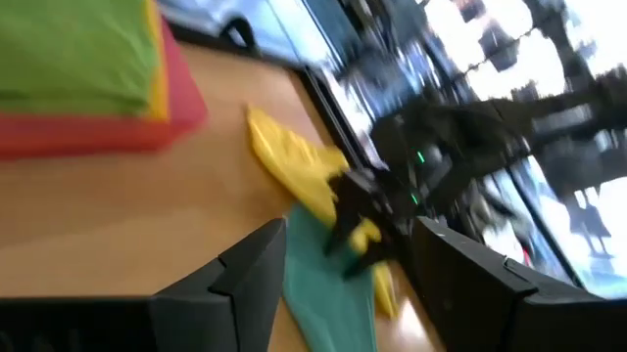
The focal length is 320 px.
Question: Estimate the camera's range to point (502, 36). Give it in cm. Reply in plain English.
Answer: 270.1 centimetres, roughly.

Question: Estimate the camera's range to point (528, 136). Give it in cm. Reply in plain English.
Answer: 36.7 centimetres, roughly.

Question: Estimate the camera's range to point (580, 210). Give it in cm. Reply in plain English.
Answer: 257.2 centimetres, roughly.

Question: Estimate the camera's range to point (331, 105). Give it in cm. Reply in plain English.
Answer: 70.1 centimetres, roughly.

